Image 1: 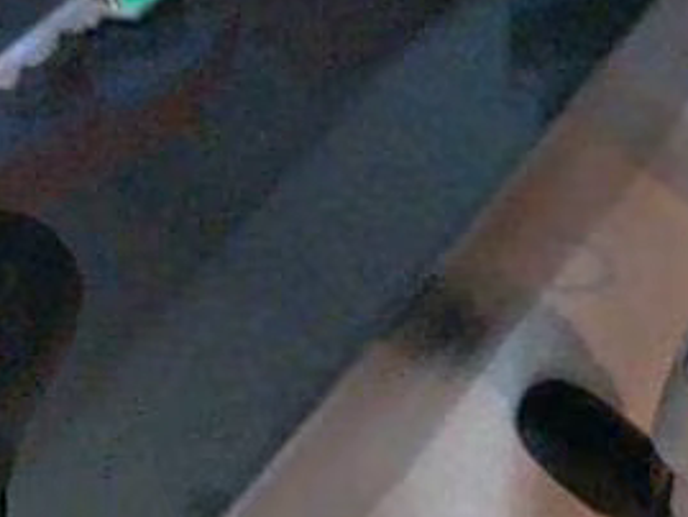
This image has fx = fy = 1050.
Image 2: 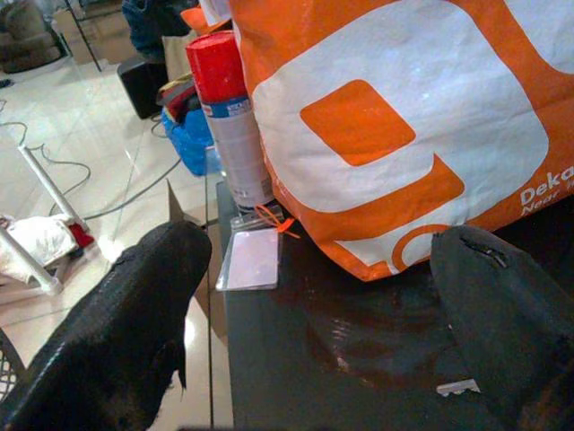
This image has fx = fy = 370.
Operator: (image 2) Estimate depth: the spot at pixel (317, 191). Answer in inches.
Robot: 11 inches.
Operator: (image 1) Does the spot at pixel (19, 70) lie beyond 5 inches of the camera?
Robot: Yes.
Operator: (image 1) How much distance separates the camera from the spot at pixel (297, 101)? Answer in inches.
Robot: 9 inches.
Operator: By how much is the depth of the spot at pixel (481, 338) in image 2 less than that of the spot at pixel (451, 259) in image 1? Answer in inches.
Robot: 6 inches.
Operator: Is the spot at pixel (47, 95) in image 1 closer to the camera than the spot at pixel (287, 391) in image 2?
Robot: Yes.
